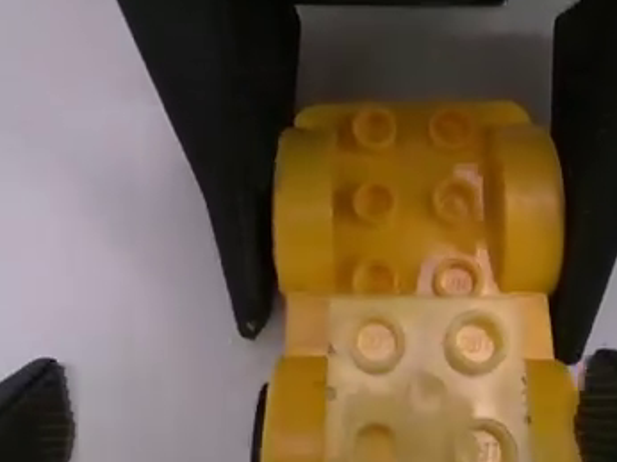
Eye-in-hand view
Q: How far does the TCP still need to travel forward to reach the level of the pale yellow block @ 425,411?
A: Approximately 0.01 m
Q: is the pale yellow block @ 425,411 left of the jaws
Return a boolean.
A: False
